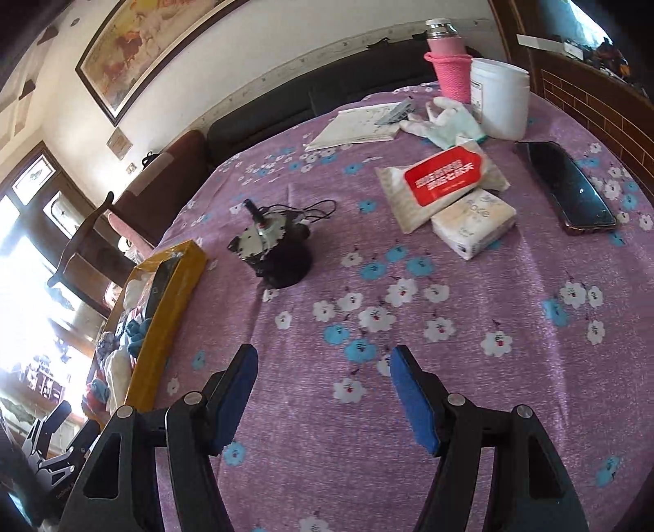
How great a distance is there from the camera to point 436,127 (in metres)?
0.270

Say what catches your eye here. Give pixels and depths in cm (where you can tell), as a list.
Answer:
- white tissue pack (474, 223): 17.1 cm
- red-labelled wipes pack (445, 180): 20.0 cm
- tray (172, 312): 28.6 cm
- phone (568, 189)

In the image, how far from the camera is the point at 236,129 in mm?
1375

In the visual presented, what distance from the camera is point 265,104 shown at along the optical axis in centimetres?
126.4

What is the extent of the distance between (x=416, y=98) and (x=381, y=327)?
49.8 centimetres

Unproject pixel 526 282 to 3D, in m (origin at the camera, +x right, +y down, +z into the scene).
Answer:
(0.152, 0.000, 0.143)

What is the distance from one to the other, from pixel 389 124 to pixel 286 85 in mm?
1295

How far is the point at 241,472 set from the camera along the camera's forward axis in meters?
0.149

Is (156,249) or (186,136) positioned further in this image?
(186,136)

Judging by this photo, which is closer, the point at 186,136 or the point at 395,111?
the point at 395,111

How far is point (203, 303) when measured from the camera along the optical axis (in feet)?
0.983

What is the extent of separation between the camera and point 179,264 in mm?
308

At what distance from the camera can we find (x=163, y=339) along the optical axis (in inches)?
10.46

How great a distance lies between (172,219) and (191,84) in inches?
42.84

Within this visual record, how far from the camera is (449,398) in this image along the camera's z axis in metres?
0.072

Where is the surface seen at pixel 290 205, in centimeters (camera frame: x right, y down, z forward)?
(-4.6, -10.8, 33.7)

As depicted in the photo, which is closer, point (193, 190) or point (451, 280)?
point (451, 280)

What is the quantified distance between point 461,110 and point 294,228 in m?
0.269
